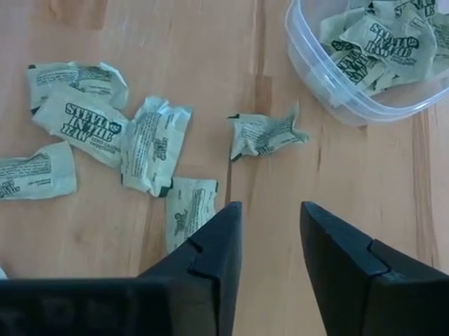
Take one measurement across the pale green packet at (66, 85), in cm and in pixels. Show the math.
Physical size ≈ 5.2 cm
Endpoints: (30, 87), (127, 84)
Apparent size = √((127 − 30)² + (87 − 84)²) = 97 px
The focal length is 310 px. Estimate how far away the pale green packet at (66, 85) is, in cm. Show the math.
Distance from the camera = focal length × physical size ÷ apparent size = 310 × 5.2 ÷ 97 = 16.6 cm
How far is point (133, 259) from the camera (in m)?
0.166
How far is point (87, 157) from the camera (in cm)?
17.3
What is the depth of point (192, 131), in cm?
18.3
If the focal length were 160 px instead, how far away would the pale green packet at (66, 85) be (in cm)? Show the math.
Distance from the camera = focal length × physical size ÷ apparent size = 160 × 5.2 ÷ 97 = 8.6 cm
